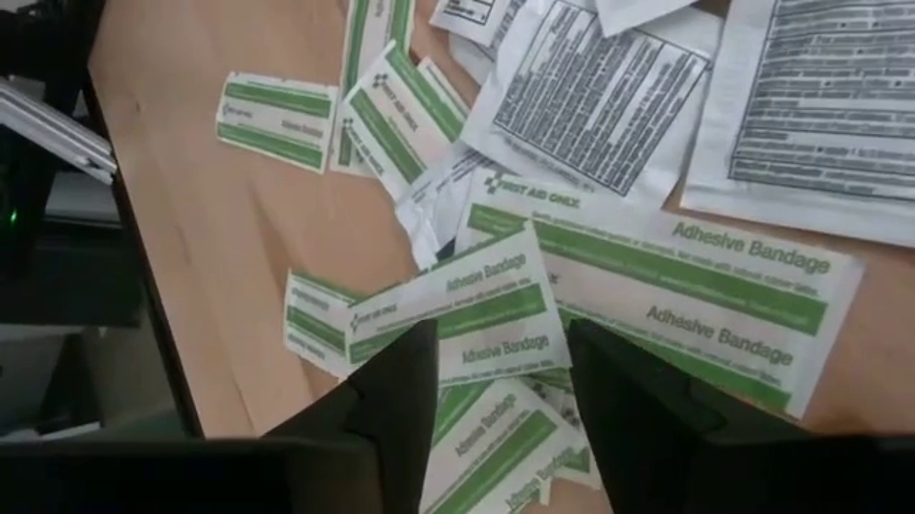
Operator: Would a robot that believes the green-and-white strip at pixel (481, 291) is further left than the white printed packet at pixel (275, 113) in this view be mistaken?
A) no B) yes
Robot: B) yes
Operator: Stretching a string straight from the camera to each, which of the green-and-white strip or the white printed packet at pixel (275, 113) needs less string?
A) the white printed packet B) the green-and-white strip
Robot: B) the green-and-white strip
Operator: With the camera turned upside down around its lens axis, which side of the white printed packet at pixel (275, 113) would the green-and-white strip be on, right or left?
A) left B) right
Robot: A) left
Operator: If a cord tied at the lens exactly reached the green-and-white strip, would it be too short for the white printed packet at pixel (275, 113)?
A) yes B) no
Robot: A) yes
